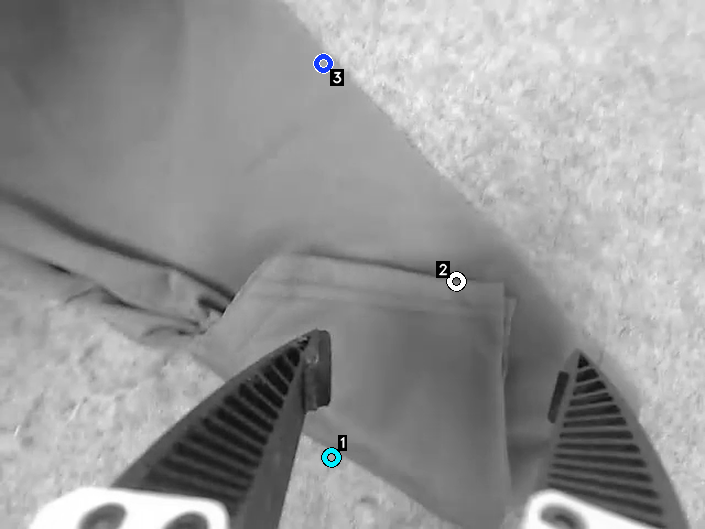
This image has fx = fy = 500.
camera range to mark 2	21.1 cm
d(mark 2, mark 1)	9.1 cm
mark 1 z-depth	20.8 cm
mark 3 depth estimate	21.2 cm
